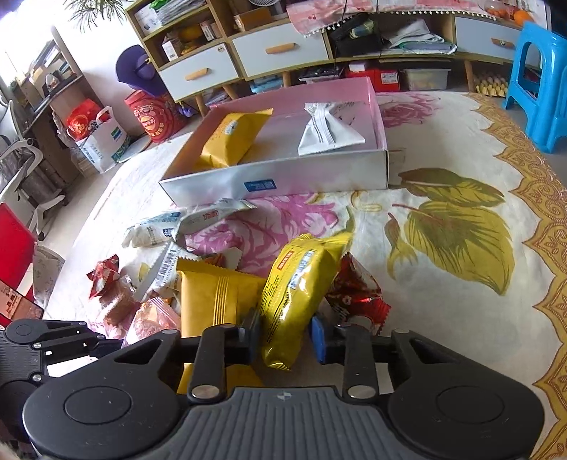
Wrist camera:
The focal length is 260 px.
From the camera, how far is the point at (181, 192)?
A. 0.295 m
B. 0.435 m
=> A
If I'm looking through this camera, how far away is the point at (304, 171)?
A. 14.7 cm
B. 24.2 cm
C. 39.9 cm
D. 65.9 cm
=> B
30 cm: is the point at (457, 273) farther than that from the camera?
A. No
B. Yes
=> A
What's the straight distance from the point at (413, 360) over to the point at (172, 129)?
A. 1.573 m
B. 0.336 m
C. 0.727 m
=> A
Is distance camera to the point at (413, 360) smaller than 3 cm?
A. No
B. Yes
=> A
